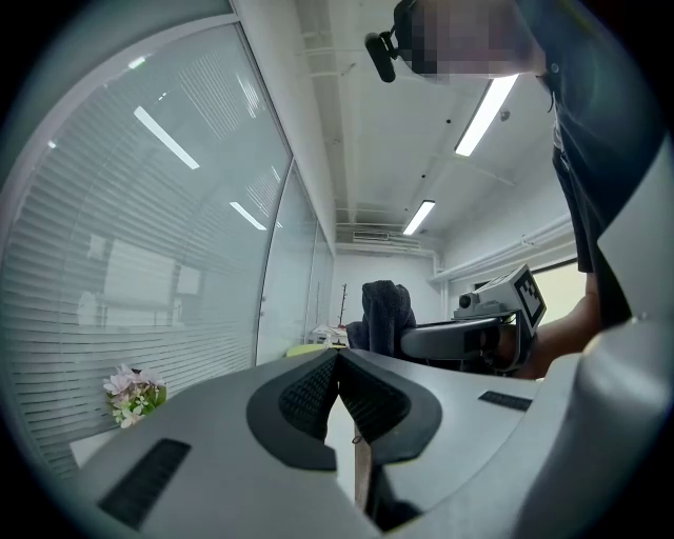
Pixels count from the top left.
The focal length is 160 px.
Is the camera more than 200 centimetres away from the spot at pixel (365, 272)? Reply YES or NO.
YES
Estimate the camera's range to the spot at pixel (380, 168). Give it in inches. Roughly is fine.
In this image, the depth of the spot at pixel (380, 168) is roughly 89 inches.
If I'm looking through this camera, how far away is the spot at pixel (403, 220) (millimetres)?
The estimated depth of the spot at pixel (403, 220) from the camera is 3425 millimetres.
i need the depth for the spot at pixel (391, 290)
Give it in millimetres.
The depth of the spot at pixel (391, 290) is 136 millimetres.
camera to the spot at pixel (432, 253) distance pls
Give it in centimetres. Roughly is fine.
The spot at pixel (432, 253) lies at roughly 354 centimetres from the camera.
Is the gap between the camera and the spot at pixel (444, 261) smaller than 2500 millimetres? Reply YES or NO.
NO
